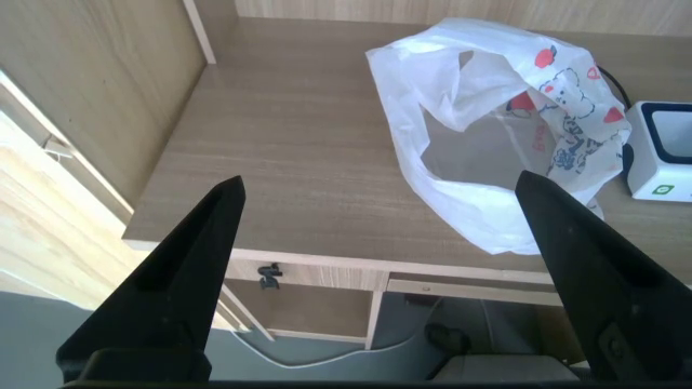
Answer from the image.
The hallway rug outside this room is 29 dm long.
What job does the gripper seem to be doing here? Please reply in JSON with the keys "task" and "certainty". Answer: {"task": "reaching toward or handling an open plastic bag on a desk", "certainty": "medium"}
I'm trying to figure out if the spot at pixel column 420, row 179 or the spot at pixel column 635, row 260 is closer to the camera. Which? Answer: spot at pixel column 635, row 260
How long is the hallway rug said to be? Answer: The hallway rug is said to be 29 dm long.
Looking at this photo, what's the depth of the bag at column 497, row 130? (in cm) Number only. Answer: 50.0
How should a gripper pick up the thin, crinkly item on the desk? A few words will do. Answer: Pinch its rim gently, without tearing it.
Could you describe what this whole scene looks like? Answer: A white plastic bag with red and blue printed designs lies open on a brown wood-grain desktop, next to a small white device with a dark-rimmed top. Two black gripper fingers reach in from the bottom of the view. Below the desktop there are open compartments, a small dark figure-like object, a pale cable and a grey floor.
The spot at pixel column 302, row 28: less than 30 cm from camera? Answer yes or no. Answer: No.
